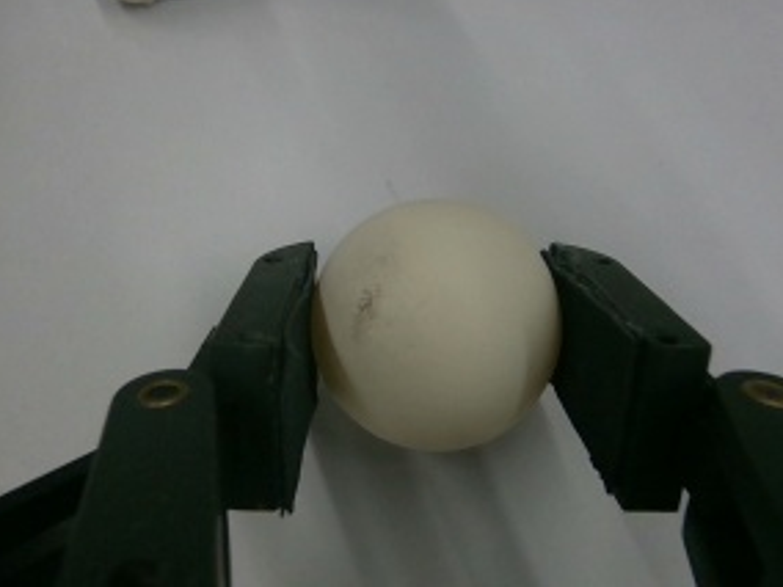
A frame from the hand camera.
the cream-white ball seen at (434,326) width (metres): 0.031
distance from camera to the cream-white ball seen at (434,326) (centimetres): 6.7
